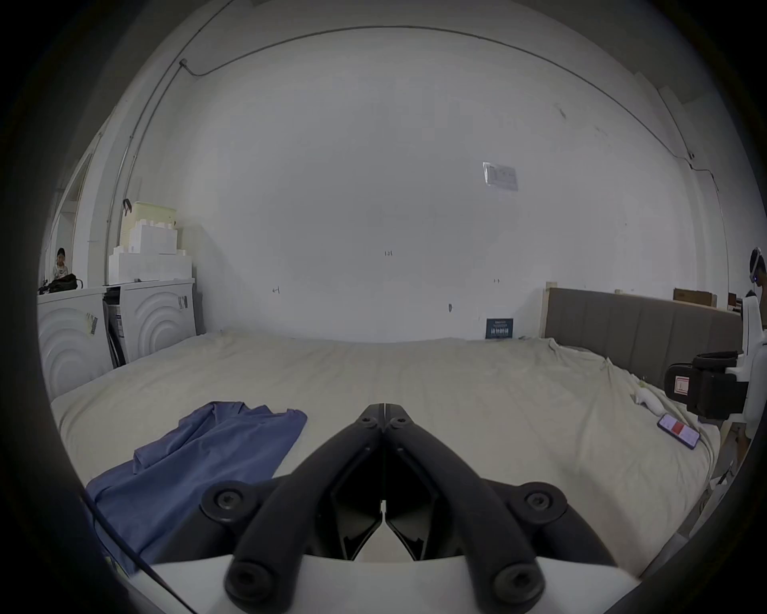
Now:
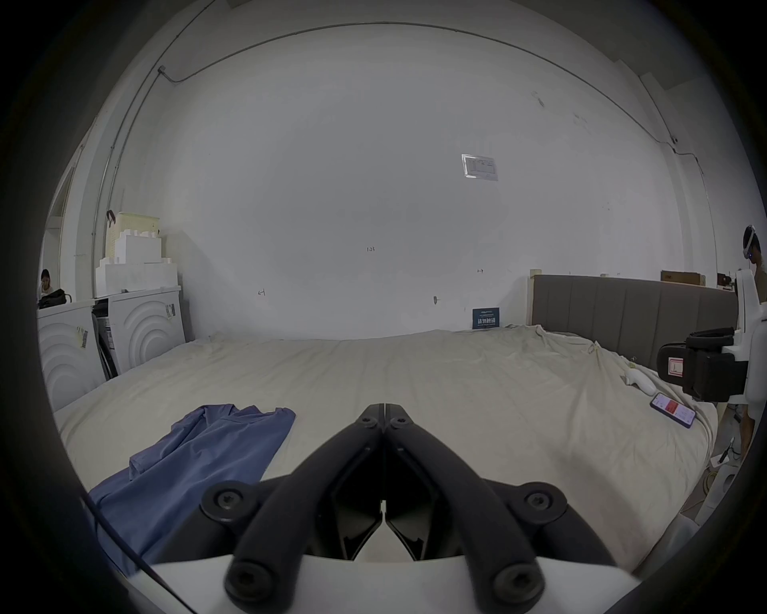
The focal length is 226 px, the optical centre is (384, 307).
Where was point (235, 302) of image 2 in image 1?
[249, 298]
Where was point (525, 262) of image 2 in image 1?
[540, 274]
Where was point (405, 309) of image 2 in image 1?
[419, 315]
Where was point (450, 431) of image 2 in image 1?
[461, 442]
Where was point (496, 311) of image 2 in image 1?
[510, 321]
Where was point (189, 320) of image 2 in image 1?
[202, 313]
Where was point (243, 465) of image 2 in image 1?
[252, 466]
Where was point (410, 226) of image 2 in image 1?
[428, 232]
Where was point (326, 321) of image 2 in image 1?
[340, 322]
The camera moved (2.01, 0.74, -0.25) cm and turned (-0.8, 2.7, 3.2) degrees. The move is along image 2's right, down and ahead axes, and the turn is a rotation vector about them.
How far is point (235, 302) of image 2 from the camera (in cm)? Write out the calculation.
Same point in image 1: (249, 298)
Lens distortion: too large to triangulate
Depth ≈ 118.3 cm
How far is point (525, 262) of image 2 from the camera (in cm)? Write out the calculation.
Same point in image 1: (540, 274)
Lens distortion: too large to triangulate
Depth ≈ 118.5 cm
